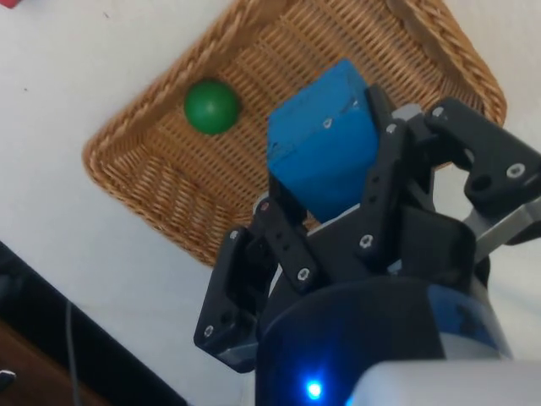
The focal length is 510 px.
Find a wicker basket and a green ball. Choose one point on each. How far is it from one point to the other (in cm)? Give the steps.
Wicker basket: at (192, 183), depth ≈ 49.3 cm
Green ball: at (211, 103), depth ≈ 39.2 cm
Difference in the image plane ≈ 6.4 cm
Depth difference = 49.3 − 39.2 = 10.1 cm
Distance = √(difference in the image plane² + depth difference²) = √(6.4² + 10.1²) = 12.0 cm
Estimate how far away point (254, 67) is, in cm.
40.5
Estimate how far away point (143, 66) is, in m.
0.430
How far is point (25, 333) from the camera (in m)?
0.830
